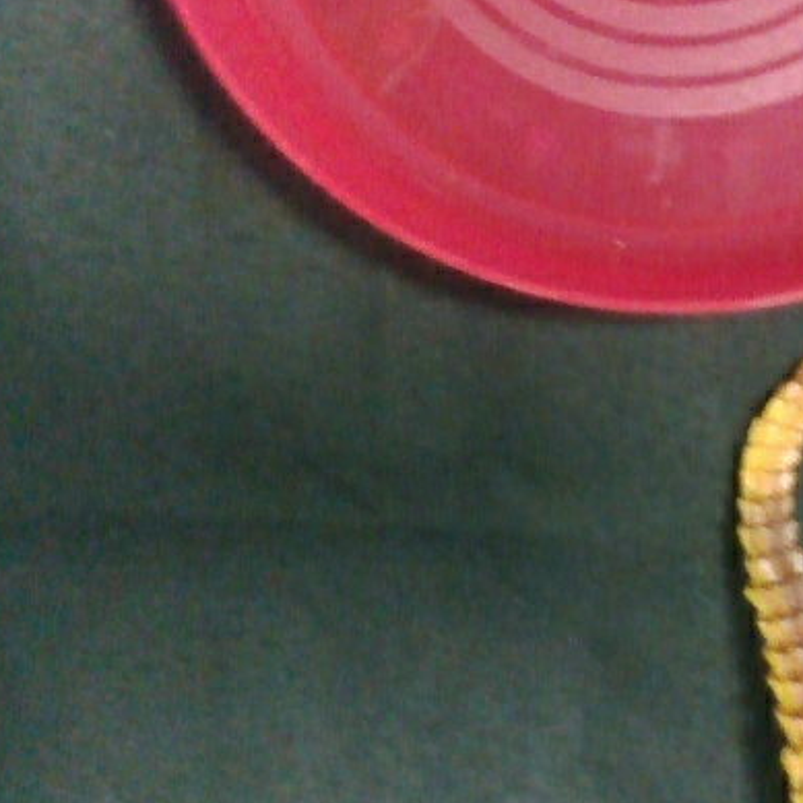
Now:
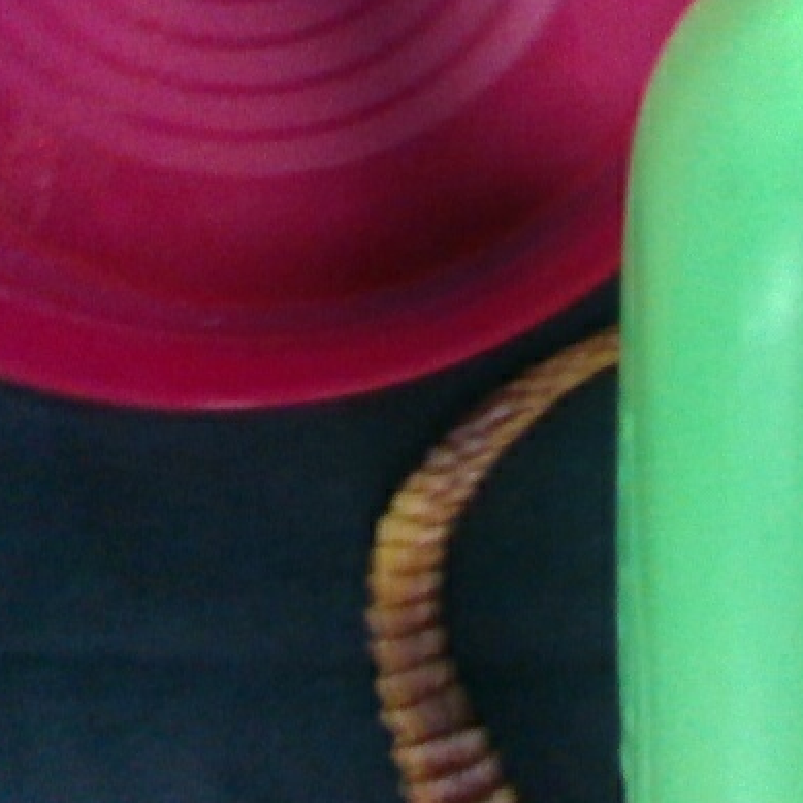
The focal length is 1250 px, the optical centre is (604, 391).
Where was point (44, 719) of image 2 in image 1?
[444, 585]
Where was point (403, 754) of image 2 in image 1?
[768, 626]
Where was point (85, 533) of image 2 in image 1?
[489, 424]
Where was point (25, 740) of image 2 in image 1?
[427, 603]
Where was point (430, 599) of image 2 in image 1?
[791, 497]
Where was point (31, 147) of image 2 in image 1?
[467, 85]
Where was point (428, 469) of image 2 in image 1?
[798, 380]
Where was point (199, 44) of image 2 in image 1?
[614, 2]
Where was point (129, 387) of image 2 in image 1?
[568, 291]
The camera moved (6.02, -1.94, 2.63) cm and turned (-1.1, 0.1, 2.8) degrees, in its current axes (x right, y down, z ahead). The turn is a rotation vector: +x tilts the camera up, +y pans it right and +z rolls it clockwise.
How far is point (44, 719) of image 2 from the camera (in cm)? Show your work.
In image 1: (444, 585)
Lens distortion: too large to triangulate
Depth by eye ≈ 19.9 cm
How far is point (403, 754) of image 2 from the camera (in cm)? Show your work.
In image 1: (768, 626)
Lens distortion: small
Without the rotation = (768, 626) rotated by (1.1, -0.1, -2.8) degrees = (776, 593)
Parallax in x = 776 − 403 = 373 px
Pixels from centre = 776 − 604 = 172 px
Depth = (focal length × move right − pixels from centre × move ahead) ÷ parallax = (1250 × 6.02 − 172 × 2.63) ÷ 373 = (7525 − 452.36) ÷ 373 = 7072.64 ÷ 373 = 19.0 cm
